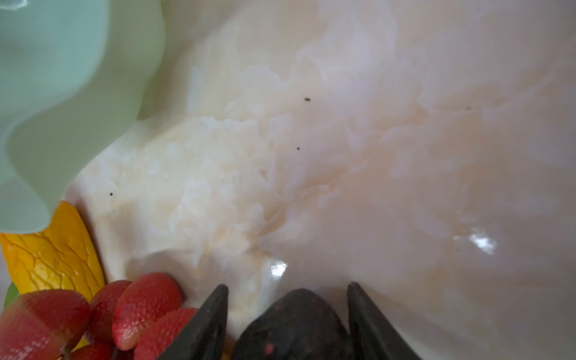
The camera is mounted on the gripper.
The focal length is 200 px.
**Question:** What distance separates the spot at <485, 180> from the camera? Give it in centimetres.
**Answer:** It's about 7.3 centimetres away.

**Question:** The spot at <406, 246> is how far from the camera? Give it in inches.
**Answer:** About 3.4 inches from the camera.

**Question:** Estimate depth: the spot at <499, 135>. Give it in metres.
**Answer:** It's about 0.070 metres away.

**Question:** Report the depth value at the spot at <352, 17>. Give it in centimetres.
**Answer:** Its depth is about 8.1 centimetres.

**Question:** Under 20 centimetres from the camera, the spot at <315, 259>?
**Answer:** yep

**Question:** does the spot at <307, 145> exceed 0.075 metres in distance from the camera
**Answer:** yep

